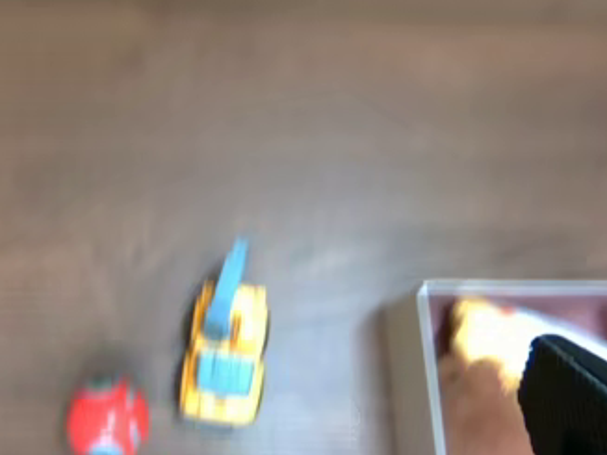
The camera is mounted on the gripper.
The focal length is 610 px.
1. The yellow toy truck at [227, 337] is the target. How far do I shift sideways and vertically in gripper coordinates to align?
0.2 inches left, 9.3 inches down.
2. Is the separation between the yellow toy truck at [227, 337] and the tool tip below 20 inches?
Yes.
